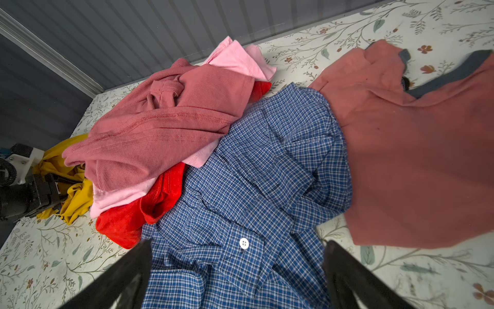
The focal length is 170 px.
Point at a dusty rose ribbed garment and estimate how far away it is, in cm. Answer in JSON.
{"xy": [160, 120], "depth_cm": 25.3}
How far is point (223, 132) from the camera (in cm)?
30.1
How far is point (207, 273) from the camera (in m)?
0.22
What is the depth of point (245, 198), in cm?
24.1
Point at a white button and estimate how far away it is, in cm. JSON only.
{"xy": [244, 242], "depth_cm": 22.0}
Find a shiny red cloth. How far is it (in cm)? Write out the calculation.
Location: (125, 224)
Edge pixels: (107, 236), (182, 187)
Size in the image = √((182 - 107)² + (236 - 187)²) = 90 px
Real size ≈ 13.7 cm
Distance from the camera = focal length × real size / size in the image = 170 × 13.7 / 90 = 25.9 cm
